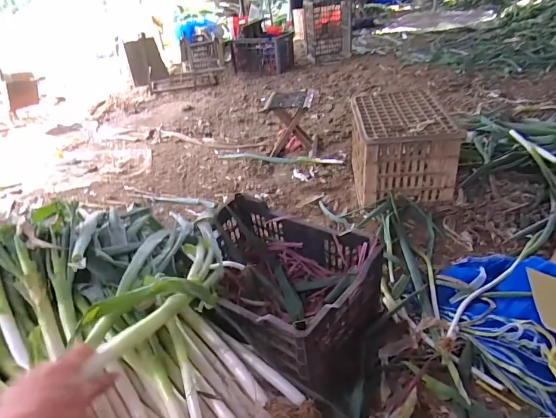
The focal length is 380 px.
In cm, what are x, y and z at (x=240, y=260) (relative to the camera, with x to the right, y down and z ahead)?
(-10.2, 14.0, 104.5)

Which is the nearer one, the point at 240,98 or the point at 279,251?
the point at 279,251

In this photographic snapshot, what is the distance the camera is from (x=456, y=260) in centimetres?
117.6

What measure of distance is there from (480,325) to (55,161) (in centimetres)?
220.5

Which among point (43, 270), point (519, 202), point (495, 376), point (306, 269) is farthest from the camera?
point (519, 202)

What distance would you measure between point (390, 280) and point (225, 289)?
1.608 ft

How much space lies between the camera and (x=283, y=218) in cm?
105.6

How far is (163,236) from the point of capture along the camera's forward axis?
0.978m

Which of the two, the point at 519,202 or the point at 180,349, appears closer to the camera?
the point at 180,349

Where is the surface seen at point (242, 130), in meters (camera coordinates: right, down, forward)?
(-0.212, -0.469, 2.281)

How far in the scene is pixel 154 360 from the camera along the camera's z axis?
67.8cm

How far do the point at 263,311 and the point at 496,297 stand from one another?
0.586 metres

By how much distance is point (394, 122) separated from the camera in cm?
139.5

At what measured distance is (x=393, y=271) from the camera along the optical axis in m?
1.167

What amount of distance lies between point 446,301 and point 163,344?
74.8 centimetres

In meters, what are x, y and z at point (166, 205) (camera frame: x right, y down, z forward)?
(-0.485, -0.017, 1.663)

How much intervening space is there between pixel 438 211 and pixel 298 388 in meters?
0.908

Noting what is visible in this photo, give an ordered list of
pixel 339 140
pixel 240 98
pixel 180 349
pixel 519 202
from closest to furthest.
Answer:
pixel 180 349 < pixel 519 202 < pixel 339 140 < pixel 240 98

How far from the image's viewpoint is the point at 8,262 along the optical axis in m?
0.783

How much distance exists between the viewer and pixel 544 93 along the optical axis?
2.338 metres

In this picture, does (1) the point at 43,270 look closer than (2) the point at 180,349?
No

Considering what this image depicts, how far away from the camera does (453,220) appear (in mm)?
1343

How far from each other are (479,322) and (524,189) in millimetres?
776
